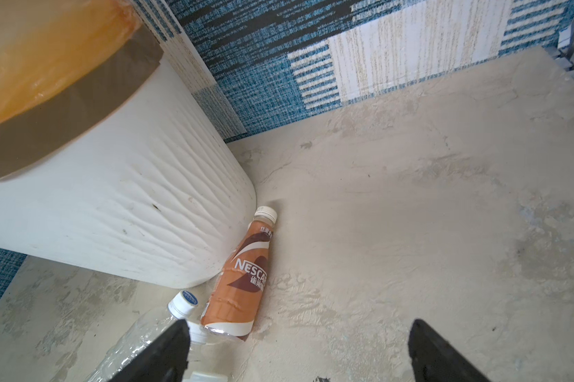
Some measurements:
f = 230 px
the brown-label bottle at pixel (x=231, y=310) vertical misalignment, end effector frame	Down 12.0 centimeters.
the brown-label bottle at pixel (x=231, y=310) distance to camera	25.1 centimeters.
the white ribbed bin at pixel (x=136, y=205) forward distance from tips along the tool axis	13.3 centimeters.
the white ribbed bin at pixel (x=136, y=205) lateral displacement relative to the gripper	Left 14.9 centimeters.
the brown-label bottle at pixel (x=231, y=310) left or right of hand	Left.
